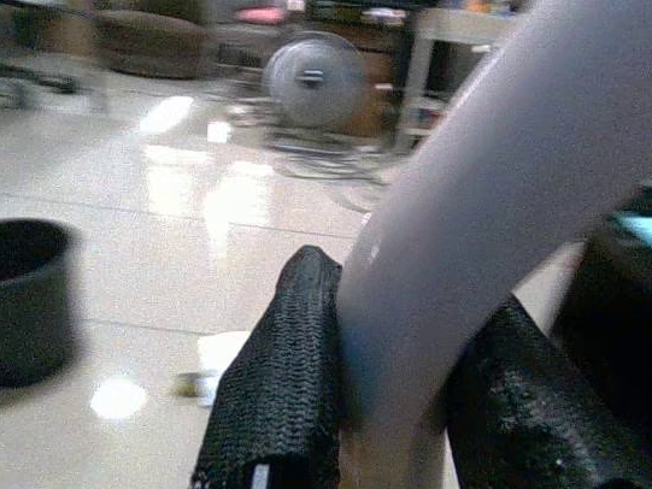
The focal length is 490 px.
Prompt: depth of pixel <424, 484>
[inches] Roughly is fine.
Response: approx. 3 in

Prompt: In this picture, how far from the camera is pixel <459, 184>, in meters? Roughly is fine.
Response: approx. 0.06 m

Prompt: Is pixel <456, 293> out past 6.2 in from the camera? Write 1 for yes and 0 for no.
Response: 0

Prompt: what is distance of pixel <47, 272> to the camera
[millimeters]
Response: approx. 874 mm

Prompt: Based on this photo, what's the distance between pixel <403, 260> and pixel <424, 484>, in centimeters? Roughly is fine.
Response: approx. 4 cm

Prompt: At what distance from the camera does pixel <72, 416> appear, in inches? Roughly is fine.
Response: approx. 35 in

